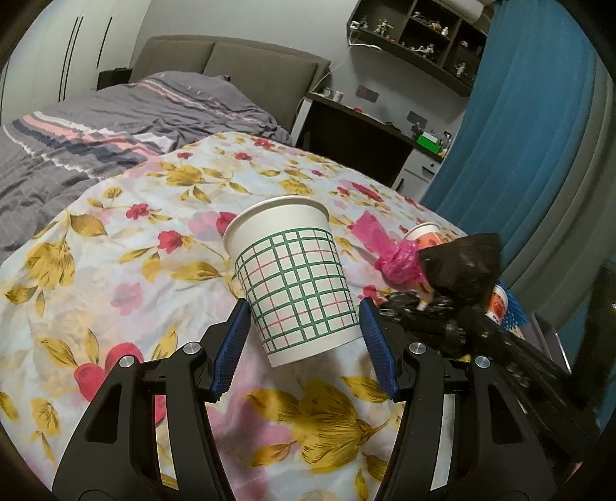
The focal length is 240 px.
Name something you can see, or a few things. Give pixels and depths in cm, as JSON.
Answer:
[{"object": "checked cup", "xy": [294, 281], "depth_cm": 10.9}]

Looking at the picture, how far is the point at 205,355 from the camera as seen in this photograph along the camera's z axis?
0.072 meters

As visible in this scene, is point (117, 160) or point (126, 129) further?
point (126, 129)

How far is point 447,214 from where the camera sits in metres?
1.050

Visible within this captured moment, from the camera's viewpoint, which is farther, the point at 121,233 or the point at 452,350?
the point at 121,233

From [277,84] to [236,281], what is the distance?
1.636m

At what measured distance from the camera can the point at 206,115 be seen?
3.498 ft

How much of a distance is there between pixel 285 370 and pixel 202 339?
0.092 metres

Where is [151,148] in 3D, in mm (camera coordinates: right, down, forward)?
(-464, -295, 552)

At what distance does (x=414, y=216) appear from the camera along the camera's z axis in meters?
0.534

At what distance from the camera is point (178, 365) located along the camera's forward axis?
63mm

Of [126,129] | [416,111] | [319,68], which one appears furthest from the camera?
[416,111]

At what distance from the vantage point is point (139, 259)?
17.1cm

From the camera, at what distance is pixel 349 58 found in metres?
1.395

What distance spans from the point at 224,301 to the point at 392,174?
1.474 meters

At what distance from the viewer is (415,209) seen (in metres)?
0.585

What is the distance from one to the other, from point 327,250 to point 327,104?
4.479 feet

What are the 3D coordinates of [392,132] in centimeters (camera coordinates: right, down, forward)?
(52.3, -68.1, 122.9)
